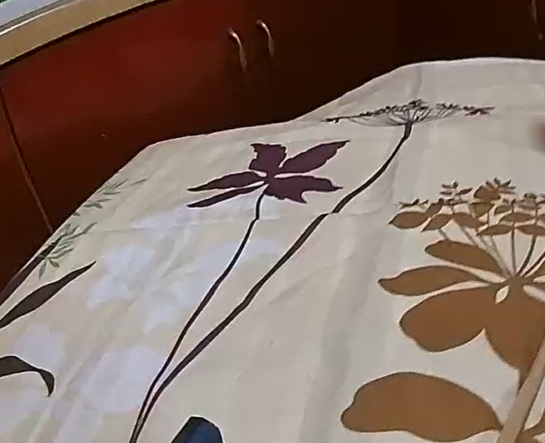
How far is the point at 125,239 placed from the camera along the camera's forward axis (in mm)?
384

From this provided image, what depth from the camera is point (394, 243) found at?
0.282 meters

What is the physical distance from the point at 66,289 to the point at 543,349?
0.309 m

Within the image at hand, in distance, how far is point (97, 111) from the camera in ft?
2.327

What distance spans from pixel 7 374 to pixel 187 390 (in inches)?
5.65

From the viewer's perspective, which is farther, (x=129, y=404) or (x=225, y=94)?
(x=225, y=94)

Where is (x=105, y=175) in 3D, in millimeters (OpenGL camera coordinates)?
(-255, 72, -746)

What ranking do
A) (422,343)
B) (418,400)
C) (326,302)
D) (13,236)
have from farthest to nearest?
(13,236) > (326,302) > (422,343) > (418,400)

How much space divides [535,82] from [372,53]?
0.546 metres

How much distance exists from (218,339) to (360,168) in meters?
0.184

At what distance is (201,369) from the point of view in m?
0.238

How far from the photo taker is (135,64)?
0.724 meters

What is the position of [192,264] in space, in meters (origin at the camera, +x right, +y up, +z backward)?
(-0.051, -0.026, -0.323)

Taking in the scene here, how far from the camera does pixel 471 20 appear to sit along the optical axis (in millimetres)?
893

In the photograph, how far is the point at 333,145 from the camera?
0.424m

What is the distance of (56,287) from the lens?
35.6cm

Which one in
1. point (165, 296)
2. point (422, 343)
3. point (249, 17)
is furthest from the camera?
point (249, 17)

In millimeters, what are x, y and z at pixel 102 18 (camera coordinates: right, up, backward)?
(-255, 281, -658)

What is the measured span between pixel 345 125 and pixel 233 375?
28.7 cm

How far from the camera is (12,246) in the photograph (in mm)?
680

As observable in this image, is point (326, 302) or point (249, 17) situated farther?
point (249, 17)

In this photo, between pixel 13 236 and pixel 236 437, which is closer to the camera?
pixel 236 437
